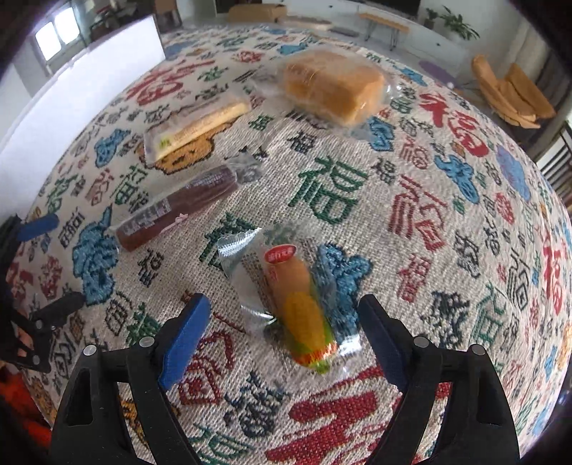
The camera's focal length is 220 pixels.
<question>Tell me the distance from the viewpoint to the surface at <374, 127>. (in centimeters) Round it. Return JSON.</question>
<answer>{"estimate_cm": 17}</answer>
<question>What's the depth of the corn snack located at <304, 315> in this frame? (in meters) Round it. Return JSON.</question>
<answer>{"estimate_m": 0.10}</answer>
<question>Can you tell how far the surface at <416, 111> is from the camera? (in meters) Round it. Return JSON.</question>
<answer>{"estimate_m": 0.19}</answer>
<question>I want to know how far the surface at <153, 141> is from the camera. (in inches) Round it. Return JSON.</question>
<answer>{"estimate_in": 6}</answer>
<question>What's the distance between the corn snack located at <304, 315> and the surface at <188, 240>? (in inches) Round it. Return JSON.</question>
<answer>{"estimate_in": 3}</answer>
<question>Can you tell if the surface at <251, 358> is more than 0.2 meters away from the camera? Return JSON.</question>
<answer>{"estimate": false}</answer>
